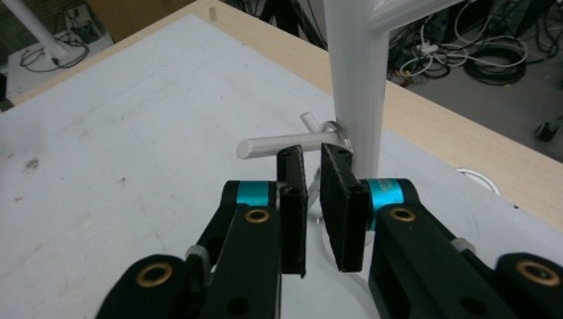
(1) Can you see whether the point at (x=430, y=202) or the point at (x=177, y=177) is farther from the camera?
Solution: point at (x=177, y=177)
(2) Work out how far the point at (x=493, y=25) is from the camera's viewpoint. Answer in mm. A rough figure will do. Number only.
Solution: 1387
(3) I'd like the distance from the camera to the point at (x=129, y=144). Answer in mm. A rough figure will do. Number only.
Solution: 366
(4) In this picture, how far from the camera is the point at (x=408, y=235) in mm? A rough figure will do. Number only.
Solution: 62
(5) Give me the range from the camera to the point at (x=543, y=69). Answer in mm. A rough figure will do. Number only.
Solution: 1280
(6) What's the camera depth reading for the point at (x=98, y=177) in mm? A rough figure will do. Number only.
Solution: 341
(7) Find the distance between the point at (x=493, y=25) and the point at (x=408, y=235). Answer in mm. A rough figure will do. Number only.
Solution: 1787
